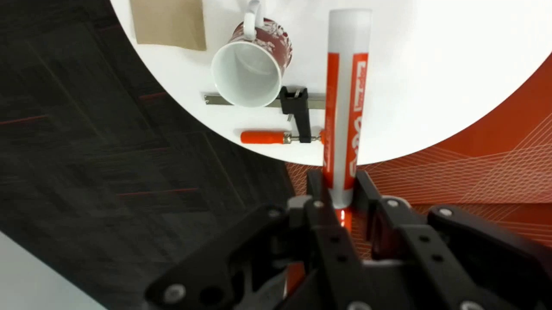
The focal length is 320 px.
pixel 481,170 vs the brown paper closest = brown paper
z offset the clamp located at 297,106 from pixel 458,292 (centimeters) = 42
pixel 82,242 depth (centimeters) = 290
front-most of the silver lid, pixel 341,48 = silver lid not visible
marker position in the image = 347,112
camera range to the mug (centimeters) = 46
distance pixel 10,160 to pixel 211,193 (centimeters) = 144
